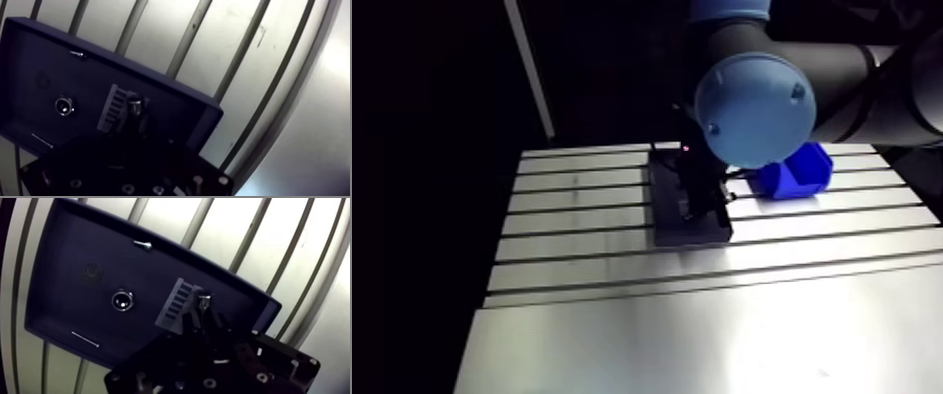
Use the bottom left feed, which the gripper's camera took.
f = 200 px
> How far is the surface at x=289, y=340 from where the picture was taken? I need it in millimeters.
215 millimeters
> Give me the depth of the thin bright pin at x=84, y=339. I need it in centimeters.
18.6 centimeters
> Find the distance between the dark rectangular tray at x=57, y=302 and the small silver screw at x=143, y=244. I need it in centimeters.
10.0 centimeters
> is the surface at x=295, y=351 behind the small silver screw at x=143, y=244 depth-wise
No
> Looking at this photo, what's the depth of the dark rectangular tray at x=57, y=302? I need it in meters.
0.173 meters
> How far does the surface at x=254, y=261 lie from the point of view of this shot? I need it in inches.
6.9 inches
